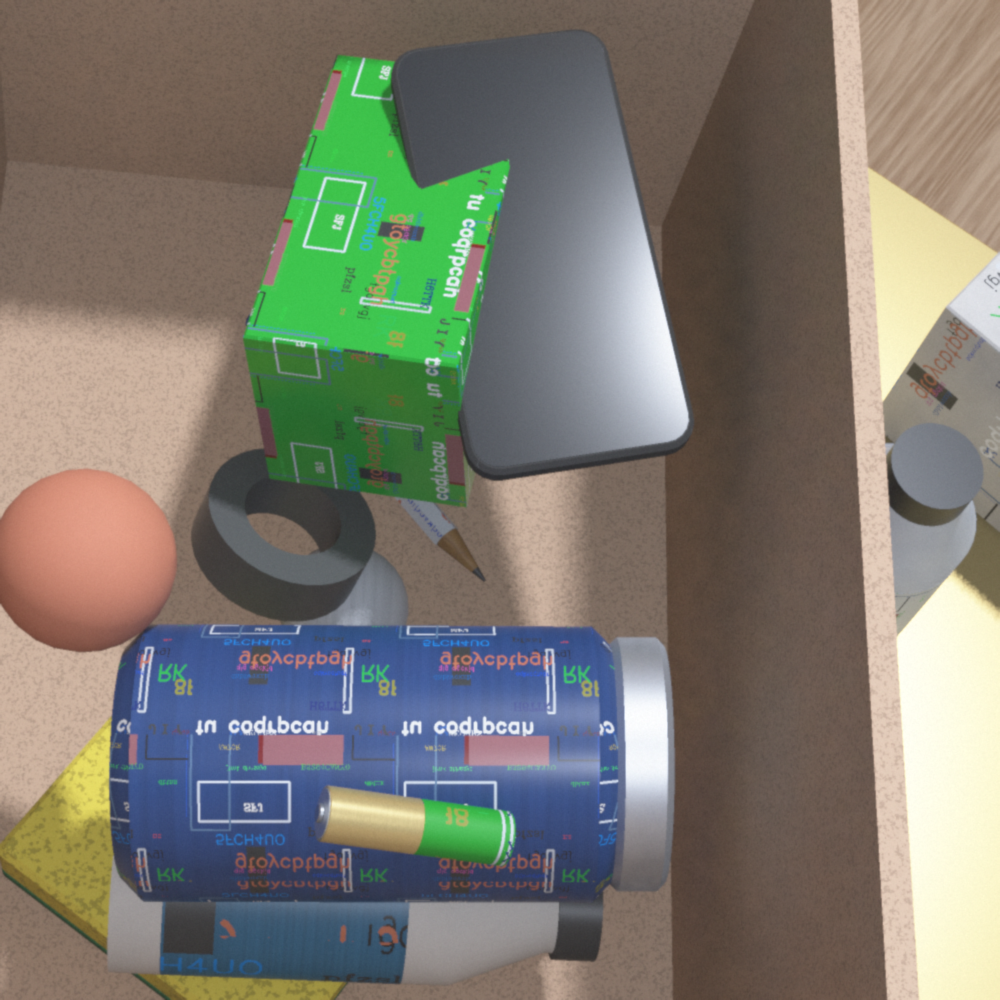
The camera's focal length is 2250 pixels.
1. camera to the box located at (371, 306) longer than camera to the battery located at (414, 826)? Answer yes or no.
yes
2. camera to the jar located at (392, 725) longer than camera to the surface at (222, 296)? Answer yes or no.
no
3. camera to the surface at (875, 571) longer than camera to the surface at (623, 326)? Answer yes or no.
no
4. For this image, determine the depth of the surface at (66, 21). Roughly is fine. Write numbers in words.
seventy-five centimetres
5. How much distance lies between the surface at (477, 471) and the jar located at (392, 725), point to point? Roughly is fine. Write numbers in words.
ten centimetres
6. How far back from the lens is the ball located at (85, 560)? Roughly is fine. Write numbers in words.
fifty-nine centimetres
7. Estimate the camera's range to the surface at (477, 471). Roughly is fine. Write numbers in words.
sixty-six centimetres
